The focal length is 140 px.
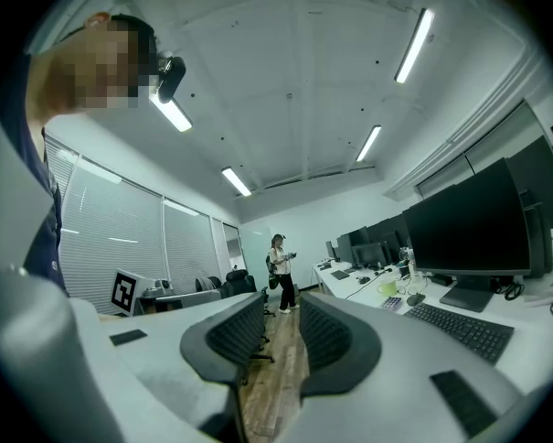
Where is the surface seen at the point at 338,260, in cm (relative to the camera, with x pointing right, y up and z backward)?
(112.5, -70.8, -232.8)

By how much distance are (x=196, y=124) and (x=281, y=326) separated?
12.858 ft

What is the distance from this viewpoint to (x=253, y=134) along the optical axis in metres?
2.594

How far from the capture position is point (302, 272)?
367.2cm

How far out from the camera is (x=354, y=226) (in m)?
3.772

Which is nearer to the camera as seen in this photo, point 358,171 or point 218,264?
point 218,264

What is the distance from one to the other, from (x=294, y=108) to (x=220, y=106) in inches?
51.45

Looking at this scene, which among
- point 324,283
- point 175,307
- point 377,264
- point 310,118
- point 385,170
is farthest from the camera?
point 385,170

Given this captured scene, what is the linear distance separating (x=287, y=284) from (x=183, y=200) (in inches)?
101.19

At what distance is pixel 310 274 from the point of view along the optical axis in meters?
3.631

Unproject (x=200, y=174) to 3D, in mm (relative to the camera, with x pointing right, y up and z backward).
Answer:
(-1678, 1037, -2766)

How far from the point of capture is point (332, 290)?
108.1 centimetres

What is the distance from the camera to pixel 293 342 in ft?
4.909

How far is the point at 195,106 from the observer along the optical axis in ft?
5.602

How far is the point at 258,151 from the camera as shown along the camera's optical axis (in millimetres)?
3130

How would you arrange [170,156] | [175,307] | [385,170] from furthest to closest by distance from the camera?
1. [385,170]
2. [170,156]
3. [175,307]

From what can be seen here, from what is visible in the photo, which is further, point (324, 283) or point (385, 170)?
point (385, 170)

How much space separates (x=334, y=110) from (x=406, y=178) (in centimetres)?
262.9

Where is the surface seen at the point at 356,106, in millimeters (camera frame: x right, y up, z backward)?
(1628, 2359, -2095)

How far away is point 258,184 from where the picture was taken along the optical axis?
13.785ft

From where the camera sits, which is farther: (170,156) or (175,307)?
(170,156)

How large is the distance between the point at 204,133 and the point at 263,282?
3.817 m

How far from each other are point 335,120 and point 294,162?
1.600m
